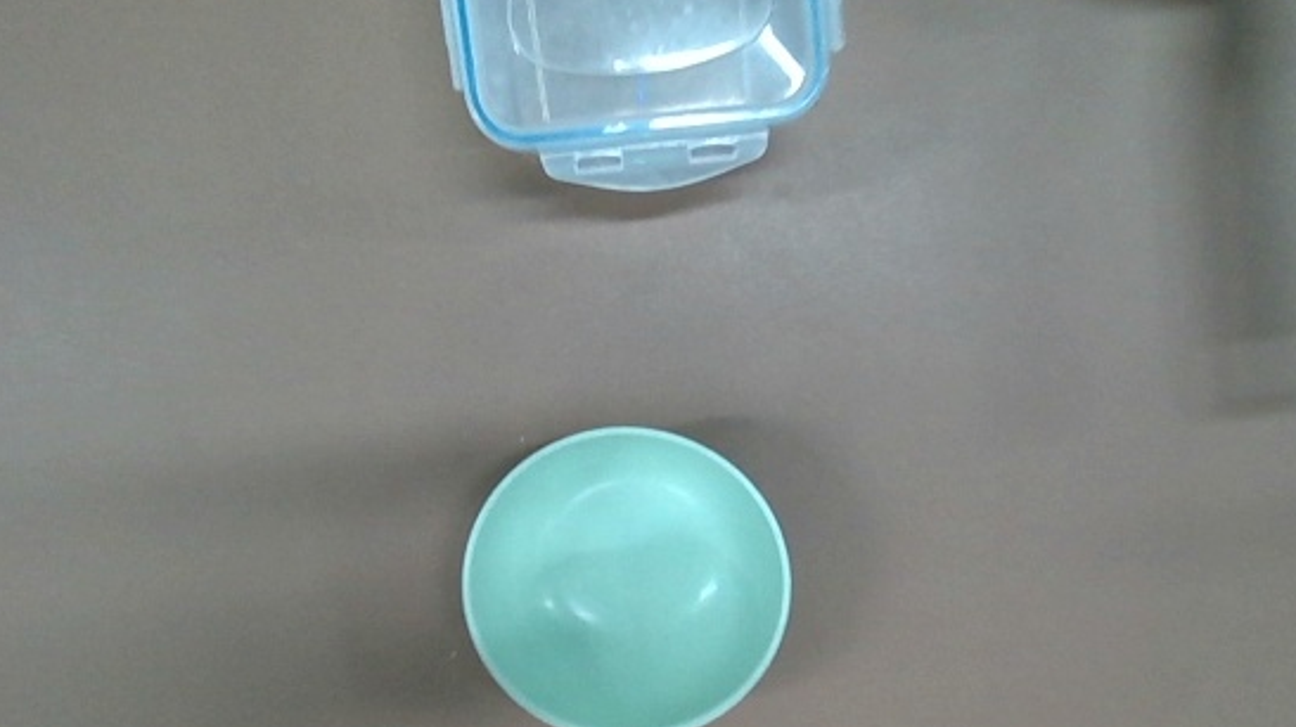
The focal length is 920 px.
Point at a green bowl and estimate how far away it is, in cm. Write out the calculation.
Position in the image: (624, 557)
Edges: (463, 586), (790, 586)
Apparent size = 790 - 463 = 327 px
Real size ≈ 13.9 cm
Distance = focal length · real size / apparent size = 920 · 13.9 / 327 = 39.1 cm
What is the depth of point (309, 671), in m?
0.425
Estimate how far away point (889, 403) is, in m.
0.411
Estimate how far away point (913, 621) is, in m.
0.430
